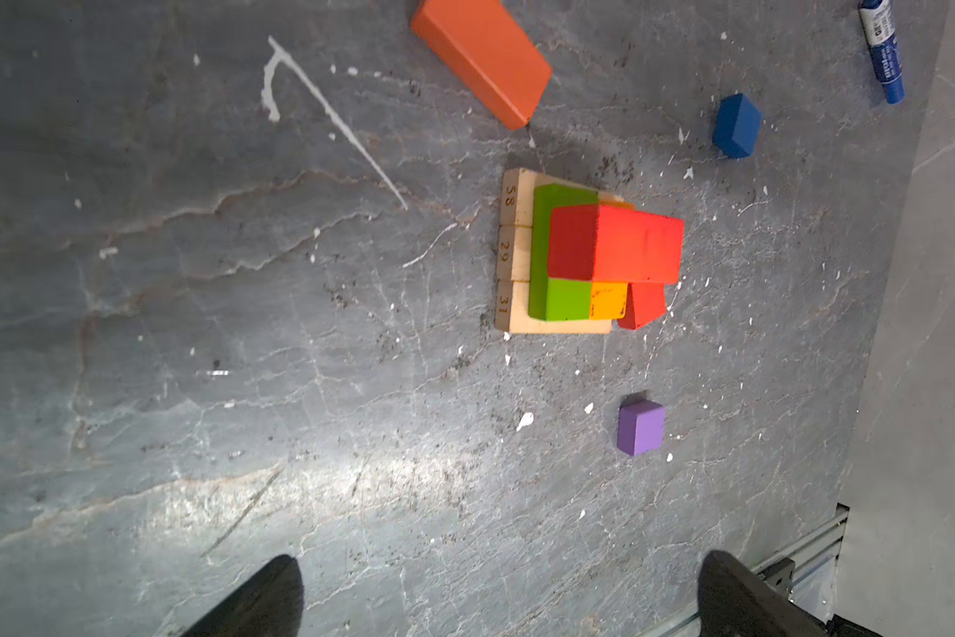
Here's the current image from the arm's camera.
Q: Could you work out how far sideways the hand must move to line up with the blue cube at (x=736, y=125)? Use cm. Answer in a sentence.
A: The left/right gap between the gripper fingers and the blue cube at (x=736, y=125) measures 16.6 cm right.
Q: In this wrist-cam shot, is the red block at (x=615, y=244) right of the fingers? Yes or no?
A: yes
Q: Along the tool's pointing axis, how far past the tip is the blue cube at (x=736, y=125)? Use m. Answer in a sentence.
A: The remaining forward travel before the fingers are even with the blue cube at (x=736, y=125) is 0.255 m.
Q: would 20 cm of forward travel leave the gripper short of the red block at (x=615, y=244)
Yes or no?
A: no
